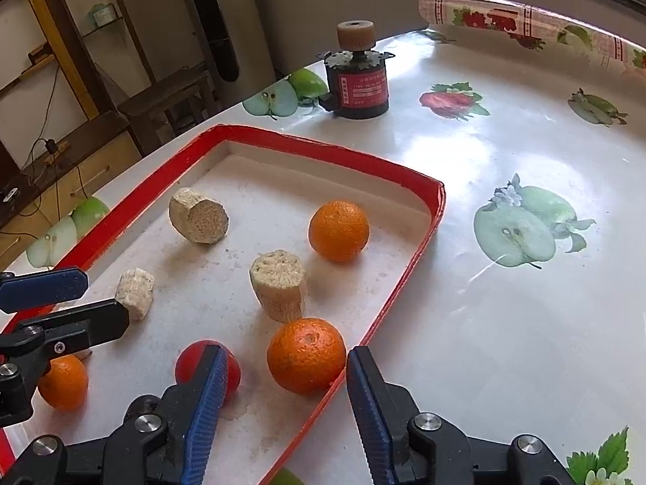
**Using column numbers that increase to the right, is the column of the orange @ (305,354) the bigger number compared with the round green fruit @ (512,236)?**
No

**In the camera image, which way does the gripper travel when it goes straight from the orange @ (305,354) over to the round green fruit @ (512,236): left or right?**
Right

